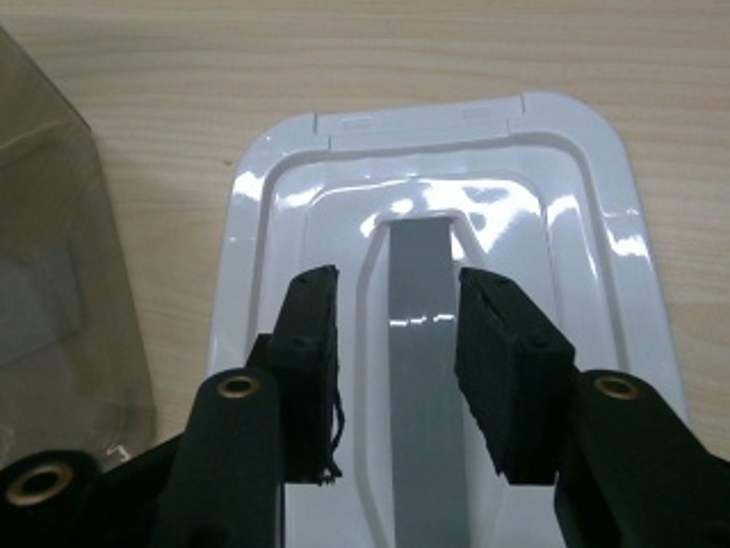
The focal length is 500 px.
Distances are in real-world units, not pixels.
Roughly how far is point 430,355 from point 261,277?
8.2cm

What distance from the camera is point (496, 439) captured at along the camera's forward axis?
8.1 cm

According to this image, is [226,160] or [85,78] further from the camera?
[85,78]

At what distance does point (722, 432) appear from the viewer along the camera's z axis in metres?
0.17

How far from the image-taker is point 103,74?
0.27 metres

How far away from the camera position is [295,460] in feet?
0.26

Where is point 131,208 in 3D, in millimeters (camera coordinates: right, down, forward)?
(-114, -32, 239)

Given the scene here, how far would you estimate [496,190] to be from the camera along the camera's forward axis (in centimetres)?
20.8

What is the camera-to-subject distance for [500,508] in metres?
0.17

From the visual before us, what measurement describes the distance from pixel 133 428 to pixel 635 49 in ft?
0.90

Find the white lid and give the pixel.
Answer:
(582, 261)

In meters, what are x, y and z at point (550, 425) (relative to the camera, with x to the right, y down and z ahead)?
(0.028, 0.023, 0.075)

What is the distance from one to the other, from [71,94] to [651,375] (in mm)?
310

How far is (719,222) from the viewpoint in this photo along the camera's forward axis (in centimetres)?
19.5

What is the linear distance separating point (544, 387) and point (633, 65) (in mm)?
210

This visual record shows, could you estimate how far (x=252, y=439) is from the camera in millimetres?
60

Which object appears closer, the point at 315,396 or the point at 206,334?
the point at 315,396

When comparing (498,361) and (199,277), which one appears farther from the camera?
(199,277)
